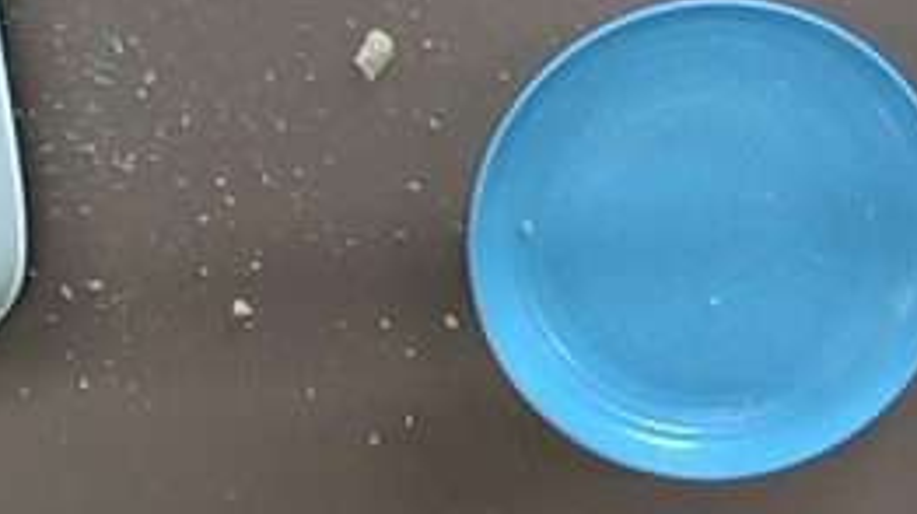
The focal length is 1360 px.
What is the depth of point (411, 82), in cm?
55.4
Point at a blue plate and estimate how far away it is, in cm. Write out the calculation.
Location: (719, 211)
Endpoints: (542, 411), (888, 64)
Apparent size = sqrt((888 - 542)^2 + (411 - 64)^2) = 490 px
Real size: about 19.7 cm
Depth = focal length * real size / apparent size = 1360 * 19.7 / 490 = 54.7 cm
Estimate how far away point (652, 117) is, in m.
0.548
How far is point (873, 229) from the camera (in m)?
0.555
